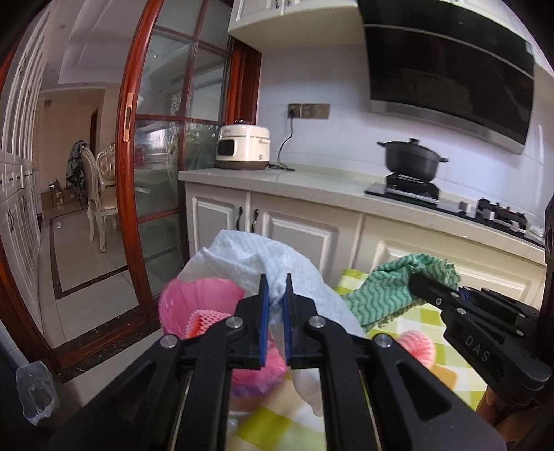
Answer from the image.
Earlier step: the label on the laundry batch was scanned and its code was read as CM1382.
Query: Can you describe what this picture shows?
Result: A black gripper is in front of a pink container and some white and green cloth-like items, in a kitchen with pale cabinets, a stove and an open glass-paned door.
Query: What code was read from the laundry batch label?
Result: The laundry batch label code was CM1382.
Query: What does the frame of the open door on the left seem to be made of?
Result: Reddish-brown wood
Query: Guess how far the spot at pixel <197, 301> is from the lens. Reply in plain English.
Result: 38.7 cm or so.
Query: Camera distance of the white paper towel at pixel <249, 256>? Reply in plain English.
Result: Around 13.2 cm.
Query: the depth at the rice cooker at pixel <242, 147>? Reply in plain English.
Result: It's about 93.5 cm away.
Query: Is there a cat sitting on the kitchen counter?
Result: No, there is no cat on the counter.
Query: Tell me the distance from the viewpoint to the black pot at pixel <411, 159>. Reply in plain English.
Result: Roughly 59.5 cm from the viewpoint.
